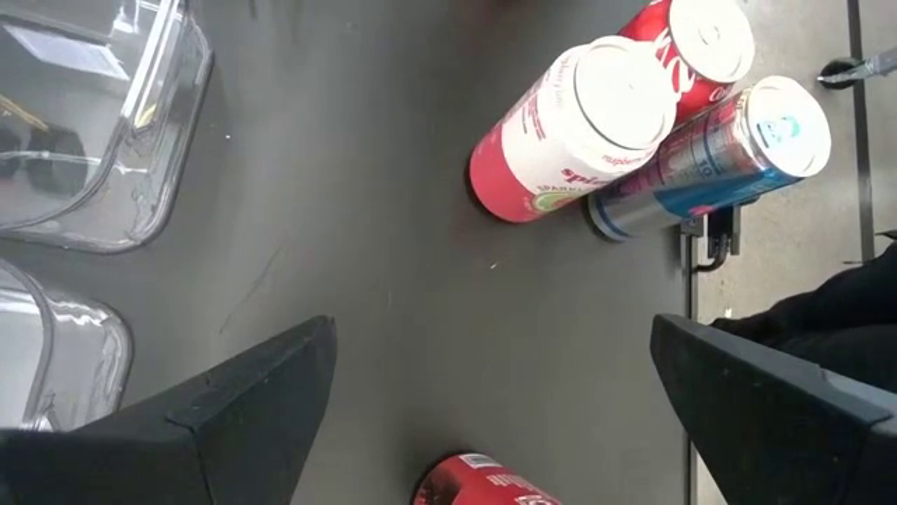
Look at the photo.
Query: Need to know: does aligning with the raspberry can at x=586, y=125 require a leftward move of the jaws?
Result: no
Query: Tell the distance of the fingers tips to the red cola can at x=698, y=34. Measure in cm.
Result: 20.1 cm
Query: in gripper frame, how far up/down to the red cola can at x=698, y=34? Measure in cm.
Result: up: 8.3 cm
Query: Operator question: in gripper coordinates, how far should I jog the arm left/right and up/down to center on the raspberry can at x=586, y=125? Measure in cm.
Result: right: 4.9 cm, up: 4.2 cm
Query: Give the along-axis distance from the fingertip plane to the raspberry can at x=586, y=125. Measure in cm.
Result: 11.3 cm
